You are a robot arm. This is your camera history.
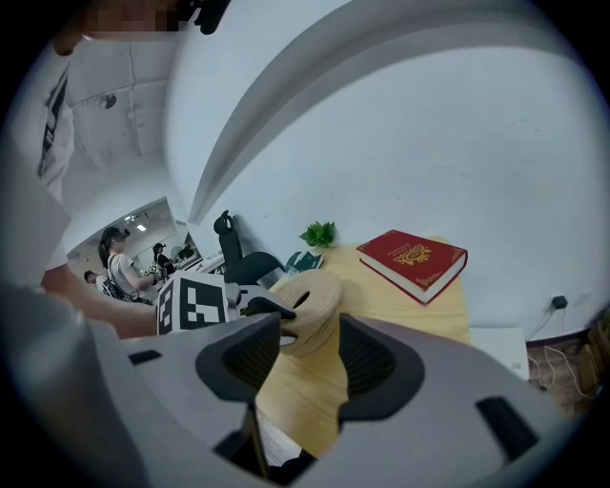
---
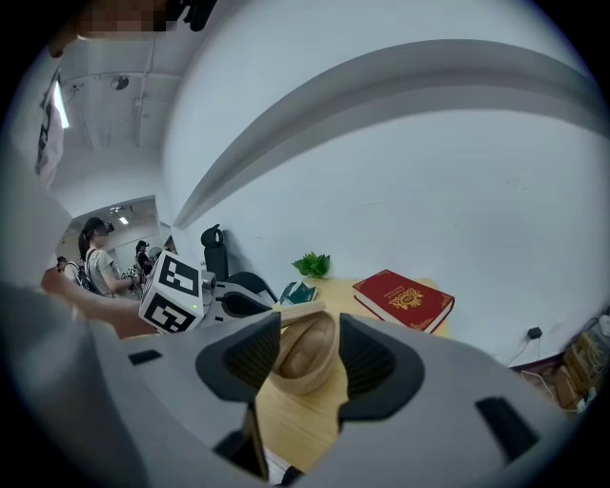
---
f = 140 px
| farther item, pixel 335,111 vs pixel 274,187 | pixel 274,187 |
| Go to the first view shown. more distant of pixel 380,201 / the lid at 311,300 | pixel 380,201 |
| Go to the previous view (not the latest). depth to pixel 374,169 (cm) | 44.0 |
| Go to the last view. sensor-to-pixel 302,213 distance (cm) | 67.9 |
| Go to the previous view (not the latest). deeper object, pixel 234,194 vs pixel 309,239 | pixel 234,194 |
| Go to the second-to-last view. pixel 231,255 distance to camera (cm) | 115.2 |
